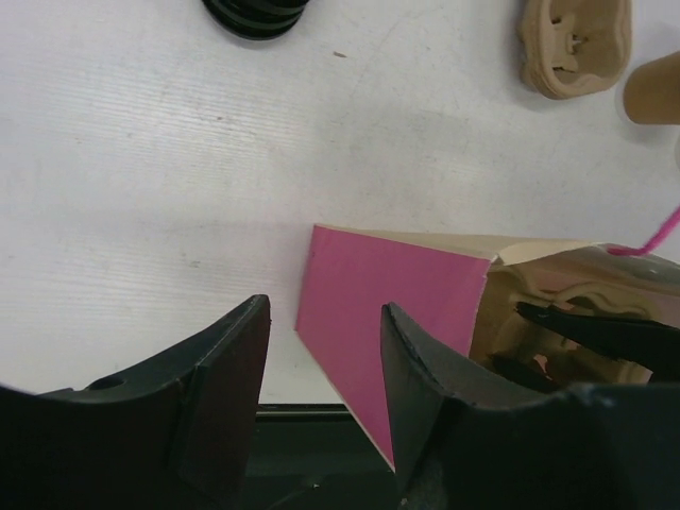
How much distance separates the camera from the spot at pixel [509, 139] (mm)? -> Roughly 447 mm.
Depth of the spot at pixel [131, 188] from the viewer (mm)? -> About 352 mm from the camera.
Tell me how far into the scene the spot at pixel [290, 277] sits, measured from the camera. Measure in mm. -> I'd estimate 407 mm.
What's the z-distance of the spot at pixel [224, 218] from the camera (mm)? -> I'd say 379 mm.
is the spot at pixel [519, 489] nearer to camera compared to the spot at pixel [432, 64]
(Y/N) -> Y
